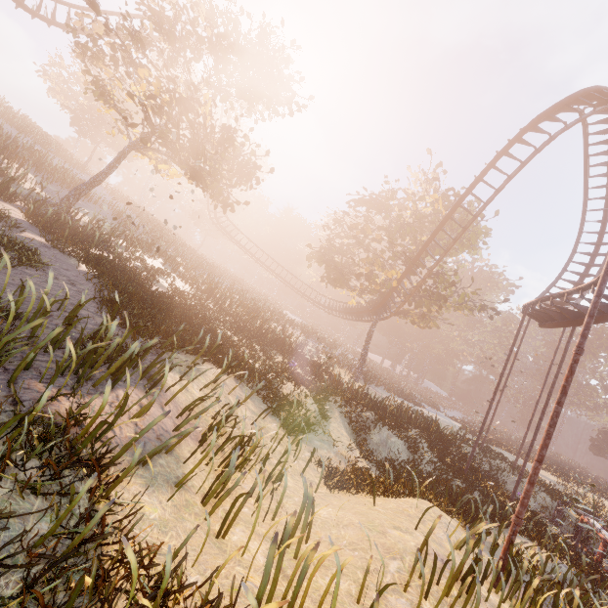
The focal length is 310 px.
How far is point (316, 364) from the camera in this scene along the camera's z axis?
23.2 metres

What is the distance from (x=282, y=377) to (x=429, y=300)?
18371 millimetres

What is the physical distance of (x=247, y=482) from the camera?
662 centimetres

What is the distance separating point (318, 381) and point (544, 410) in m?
11.8

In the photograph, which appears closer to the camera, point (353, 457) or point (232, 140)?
point (353, 457)

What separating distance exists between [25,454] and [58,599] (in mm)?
1384

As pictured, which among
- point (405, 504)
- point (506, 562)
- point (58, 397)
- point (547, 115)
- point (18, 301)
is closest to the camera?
point (58, 397)

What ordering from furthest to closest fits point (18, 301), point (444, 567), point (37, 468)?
point (18, 301) > point (444, 567) > point (37, 468)

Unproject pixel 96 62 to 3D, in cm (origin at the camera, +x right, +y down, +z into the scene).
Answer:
(-1017, -1185, 1552)

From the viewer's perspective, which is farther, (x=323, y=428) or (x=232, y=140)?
(x=232, y=140)

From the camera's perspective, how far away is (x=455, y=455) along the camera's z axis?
56.2ft

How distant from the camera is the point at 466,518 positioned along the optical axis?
35.2ft

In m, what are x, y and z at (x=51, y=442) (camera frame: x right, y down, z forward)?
(-2.87, 1.58, 3.58)

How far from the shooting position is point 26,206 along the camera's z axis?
14836mm

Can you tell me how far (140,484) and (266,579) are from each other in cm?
239

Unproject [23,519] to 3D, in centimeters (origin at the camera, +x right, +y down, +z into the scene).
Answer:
(-262, 202, 294)

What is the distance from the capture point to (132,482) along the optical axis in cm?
419

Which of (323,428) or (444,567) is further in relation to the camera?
(323,428)

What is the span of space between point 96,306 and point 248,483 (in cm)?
635

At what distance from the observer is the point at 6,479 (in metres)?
3.10

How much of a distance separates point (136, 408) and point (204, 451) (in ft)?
5.33

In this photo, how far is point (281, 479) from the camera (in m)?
6.94

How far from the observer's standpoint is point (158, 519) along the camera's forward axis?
404 centimetres
